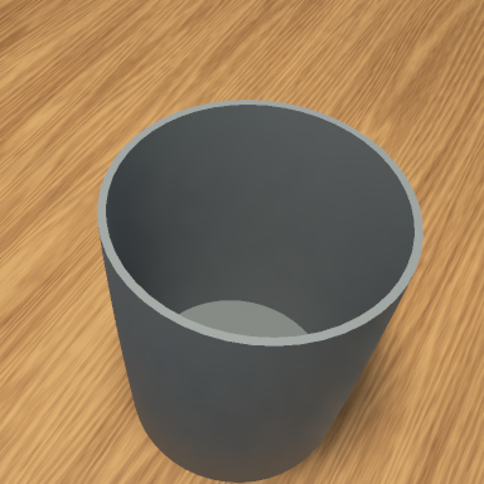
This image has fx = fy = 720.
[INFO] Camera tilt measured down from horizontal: 51 degrees
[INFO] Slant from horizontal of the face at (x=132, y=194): 88 degrees
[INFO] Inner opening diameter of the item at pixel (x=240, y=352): 13.3 centimeters
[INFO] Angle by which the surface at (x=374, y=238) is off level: 88 degrees
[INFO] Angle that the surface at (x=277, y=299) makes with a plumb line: 4 degrees
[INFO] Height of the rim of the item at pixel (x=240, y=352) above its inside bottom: 15.7 centimeters
